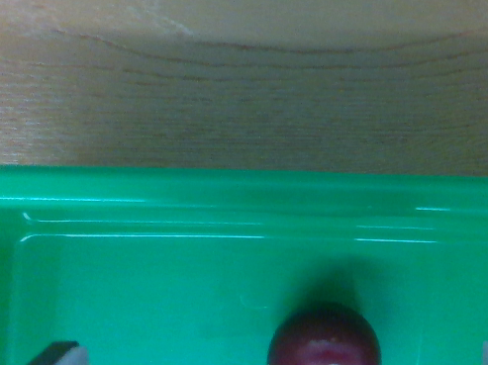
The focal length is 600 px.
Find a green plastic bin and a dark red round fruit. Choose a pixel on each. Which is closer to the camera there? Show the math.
Green plastic bin: at (160, 266), depth: about 31.1 cm
Dark red round fruit: at (326, 334), depth: about 26.7 cm
Comparison: 26.7 < 31.1
Answer: dark red round fruit
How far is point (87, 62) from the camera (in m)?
0.321
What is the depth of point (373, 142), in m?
0.320
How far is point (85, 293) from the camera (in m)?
0.309
